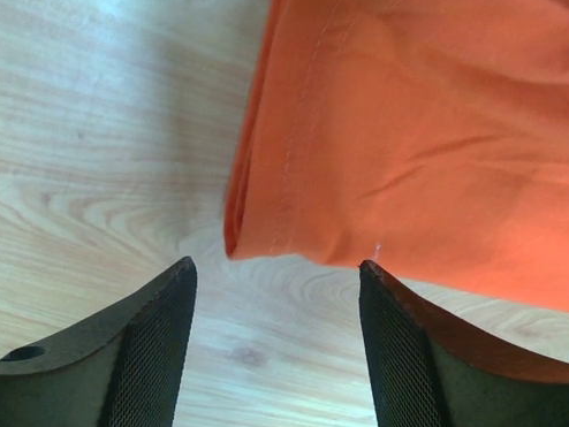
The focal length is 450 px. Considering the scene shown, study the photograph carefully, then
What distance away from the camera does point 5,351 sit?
0.187m

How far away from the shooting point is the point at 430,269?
0.571 feet

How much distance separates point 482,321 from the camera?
0.198 meters

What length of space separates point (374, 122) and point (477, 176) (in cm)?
4.3

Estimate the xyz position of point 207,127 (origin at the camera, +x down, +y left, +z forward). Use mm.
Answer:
(-26, 24, 137)

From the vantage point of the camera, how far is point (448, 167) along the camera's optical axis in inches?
5.95

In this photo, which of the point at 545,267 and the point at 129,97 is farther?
the point at 545,267

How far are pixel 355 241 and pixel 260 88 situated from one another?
66mm

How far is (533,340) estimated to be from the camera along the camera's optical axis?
0.209 metres

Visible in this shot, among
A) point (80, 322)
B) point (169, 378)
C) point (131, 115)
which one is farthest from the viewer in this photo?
point (131, 115)

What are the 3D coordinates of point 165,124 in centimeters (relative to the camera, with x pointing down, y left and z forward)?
(-2.7, 3.6, 13.6)

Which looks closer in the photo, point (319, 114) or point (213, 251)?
point (319, 114)

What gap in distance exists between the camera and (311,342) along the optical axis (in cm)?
19.8

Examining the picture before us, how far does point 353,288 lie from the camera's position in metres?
0.181

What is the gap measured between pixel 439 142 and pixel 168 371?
10.6cm

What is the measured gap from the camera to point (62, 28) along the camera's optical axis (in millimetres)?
118

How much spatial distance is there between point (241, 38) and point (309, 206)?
5.9cm

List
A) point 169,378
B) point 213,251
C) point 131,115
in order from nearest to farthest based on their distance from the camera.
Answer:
point 169,378 → point 131,115 → point 213,251

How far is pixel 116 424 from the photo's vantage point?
78 mm

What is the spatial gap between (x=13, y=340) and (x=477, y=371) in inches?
7.30

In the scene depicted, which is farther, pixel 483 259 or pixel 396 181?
pixel 483 259

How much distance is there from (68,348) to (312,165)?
0.305ft

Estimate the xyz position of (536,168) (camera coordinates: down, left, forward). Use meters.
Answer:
(-0.015, -0.085, 0.152)
